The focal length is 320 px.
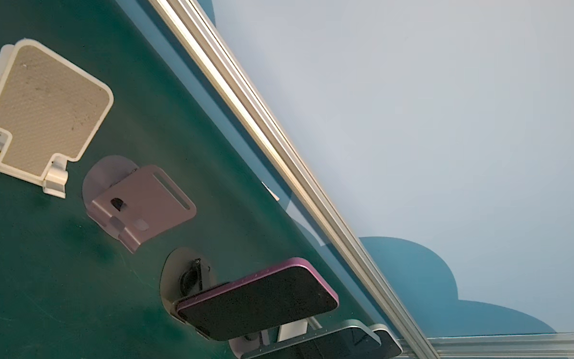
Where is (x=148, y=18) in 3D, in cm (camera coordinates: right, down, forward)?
(-17.5, -18.2, 40.5)

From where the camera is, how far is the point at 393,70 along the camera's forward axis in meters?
0.42

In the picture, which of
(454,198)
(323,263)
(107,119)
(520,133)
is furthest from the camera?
(323,263)

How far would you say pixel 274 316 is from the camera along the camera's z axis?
288 mm

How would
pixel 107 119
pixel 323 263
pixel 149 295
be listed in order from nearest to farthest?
pixel 149 295 → pixel 107 119 → pixel 323 263

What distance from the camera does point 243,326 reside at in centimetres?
30.2

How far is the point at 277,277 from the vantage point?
9.97 inches

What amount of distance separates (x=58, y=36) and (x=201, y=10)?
5.84 inches

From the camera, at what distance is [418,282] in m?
0.68

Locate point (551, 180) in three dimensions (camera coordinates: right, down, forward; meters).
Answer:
(0.331, 0.008, 0.491)

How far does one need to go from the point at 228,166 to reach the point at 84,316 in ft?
0.93

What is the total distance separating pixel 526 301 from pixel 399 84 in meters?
0.50

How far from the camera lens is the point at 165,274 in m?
0.32

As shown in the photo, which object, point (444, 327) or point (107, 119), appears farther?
point (444, 327)

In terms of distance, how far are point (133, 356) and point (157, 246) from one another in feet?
0.35

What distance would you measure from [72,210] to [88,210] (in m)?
0.03

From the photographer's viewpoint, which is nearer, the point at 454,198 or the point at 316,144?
the point at 316,144

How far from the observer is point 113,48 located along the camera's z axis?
0.36 metres

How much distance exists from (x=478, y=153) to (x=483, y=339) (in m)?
0.50

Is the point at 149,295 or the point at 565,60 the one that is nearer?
the point at 149,295

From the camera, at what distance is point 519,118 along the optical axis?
44.4cm

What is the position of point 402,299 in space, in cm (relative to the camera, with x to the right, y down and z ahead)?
(24.4, 25.1, 73.2)

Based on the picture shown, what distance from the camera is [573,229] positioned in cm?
53.9
